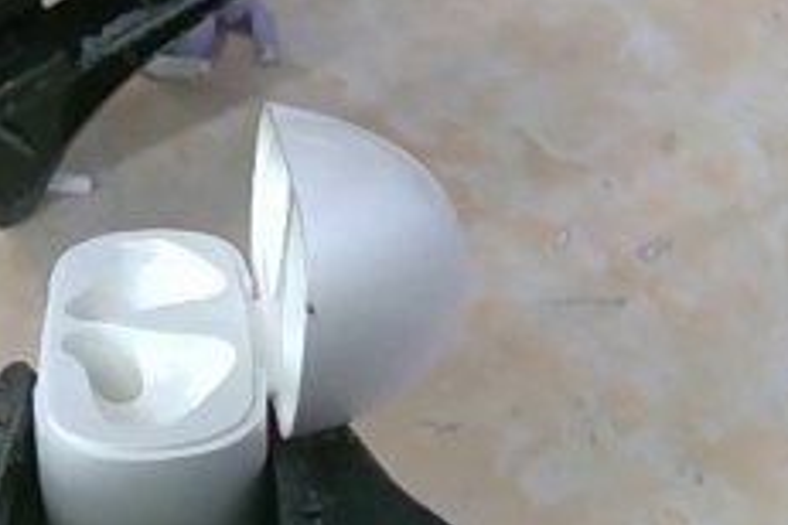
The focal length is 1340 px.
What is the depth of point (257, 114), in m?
0.418
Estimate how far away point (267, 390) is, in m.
0.125
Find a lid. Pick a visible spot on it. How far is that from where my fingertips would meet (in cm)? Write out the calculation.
Where the fingertips would meet: pixel (177, 397), depth ≈ 14.9 cm
Lid: pixel (359, 257), depth ≈ 11.7 cm
Forward = object depth - fingertip depth = 11.7 - 14.9 = -3.2 cm
Right of the fingertips ≈ 1.7 cm
Down from the fingertips ≈ -1.6 cm
Distance = √(forward² + right² + down²) = √((-3.2)² + 1.7² + (-1.6)²) = 4.0 cm
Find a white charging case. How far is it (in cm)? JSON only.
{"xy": [179, 349], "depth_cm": 12.7}
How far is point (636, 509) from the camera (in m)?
0.331
